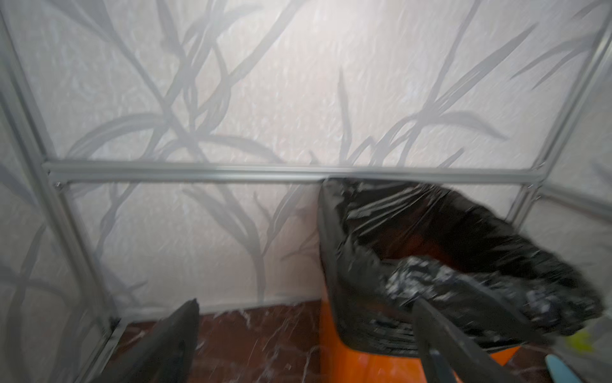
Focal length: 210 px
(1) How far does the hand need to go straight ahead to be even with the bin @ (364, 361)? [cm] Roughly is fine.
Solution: 10 centimeters
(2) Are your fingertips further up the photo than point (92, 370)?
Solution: yes
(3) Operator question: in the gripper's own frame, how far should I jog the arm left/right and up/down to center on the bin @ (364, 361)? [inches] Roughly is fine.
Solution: right 3 inches, down 10 inches
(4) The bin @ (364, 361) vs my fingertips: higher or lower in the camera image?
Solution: lower
